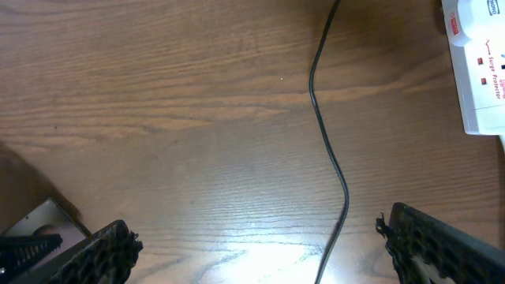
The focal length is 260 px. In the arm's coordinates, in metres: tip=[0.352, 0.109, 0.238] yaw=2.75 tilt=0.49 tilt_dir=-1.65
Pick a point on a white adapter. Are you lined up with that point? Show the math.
White adapter: pixel (474, 16)
Going straight down, the gripper lands at: (281, 174)
Error right in the image ≈ 0.190 m
Error up in the image ≈ 0.165 m
Image right, in the arm's axes = (cos(yaw), sin(yaw)) = (cos(2.75), sin(2.75)) = (-0.924, 0.382)
Image up, in the arm's axes = (-sin(yaw), cos(yaw)) = (-0.382, -0.924)
Move = error right × image right + error up × image up = 0.190 × (-0.924, 0.382) + 0.165 × (-0.382, -0.924) = (-0.239, -0.080) m
New position = tip + move = (0.352, 0.109) + (-0.239, -0.080) = (0.113, 0.029) m
Length of the move = √((-0.239)² + (-0.080)²) = 0.252 m
Lined up (within 0.02 m)? 0.252 ≥ 0.02, so no
